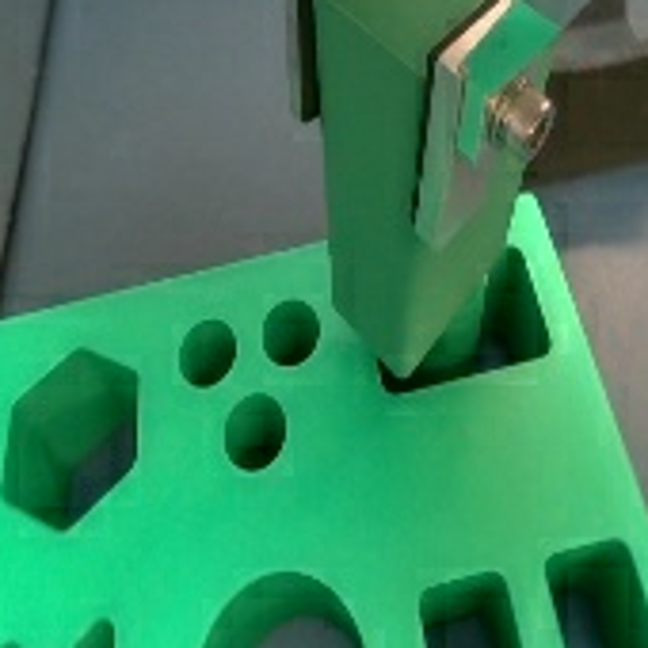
Query: Give me the range from the camera to the spot at pixel (66, 242). Roughly is fine. Spell it out.
Result: Thirty-two centimetres.
Query: What's the camera depth reading for the spot at pixel (318, 329)? Roughly is fine. Spell it out.
Result: Twenty-three centimetres.
Query: Please identify which of the spot at pixel (546, 554) and the spot at pixel (325, 646) is nearest the camera.
Result: The spot at pixel (546, 554).
Query: Tell me which of the spot at pixel (611, 196) and the spot at pixel (55, 5) sits nearer to the lens.
Result: The spot at pixel (611, 196).
Query: Give the 3D distance separating the spot at pixel (325, 646) and the spot at pixel (611, 196). Roughly is fine. Spell it out.
Result: Twenty-one centimetres.
